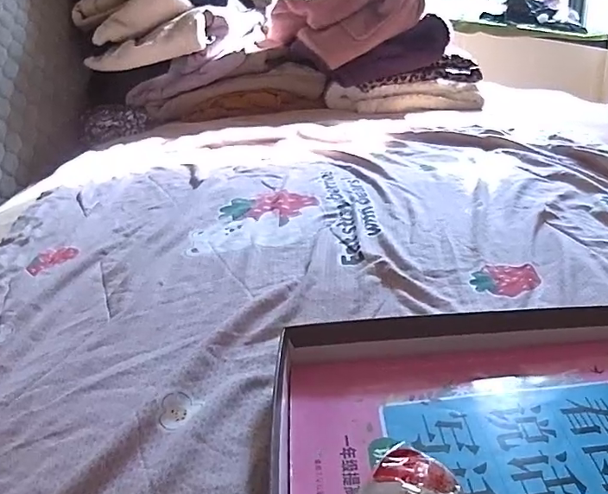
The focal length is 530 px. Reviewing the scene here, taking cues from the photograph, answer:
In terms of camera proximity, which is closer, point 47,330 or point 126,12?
point 47,330

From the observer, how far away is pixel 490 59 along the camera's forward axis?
2.680 metres

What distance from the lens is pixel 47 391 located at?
360 mm

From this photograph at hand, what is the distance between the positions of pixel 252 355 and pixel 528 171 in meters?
0.528

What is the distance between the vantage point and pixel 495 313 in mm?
362

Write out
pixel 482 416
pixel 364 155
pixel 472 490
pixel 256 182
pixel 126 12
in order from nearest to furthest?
pixel 472 490 < pixel 482 416 < pixel 256 182 < pixel 364 155 < pixel 126 12

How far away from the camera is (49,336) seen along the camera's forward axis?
42.8cm

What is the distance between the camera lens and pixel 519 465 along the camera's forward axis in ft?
0.847

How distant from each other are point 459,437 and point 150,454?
18.6 cm

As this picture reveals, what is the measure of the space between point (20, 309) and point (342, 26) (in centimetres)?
96.1

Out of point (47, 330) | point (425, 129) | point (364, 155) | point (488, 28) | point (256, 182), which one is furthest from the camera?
point (488, 28)

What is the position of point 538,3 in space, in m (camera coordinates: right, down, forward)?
(1.285, -1.557, 2.796)

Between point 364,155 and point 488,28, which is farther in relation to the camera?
point 488,28

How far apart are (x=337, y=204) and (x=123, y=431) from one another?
386mm

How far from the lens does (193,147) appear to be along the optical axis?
0.902 m

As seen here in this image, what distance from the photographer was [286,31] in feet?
4.134

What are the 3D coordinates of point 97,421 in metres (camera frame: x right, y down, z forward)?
(-0.142, 0.106, 0.324)

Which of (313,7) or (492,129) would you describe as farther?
(313,7)

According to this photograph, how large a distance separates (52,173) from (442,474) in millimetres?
1104

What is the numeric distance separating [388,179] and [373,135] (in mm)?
213

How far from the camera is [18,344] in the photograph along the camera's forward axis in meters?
0.420

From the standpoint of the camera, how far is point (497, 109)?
1227 mm

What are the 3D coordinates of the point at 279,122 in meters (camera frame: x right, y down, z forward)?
(-0.061, -0.270, 1.139)
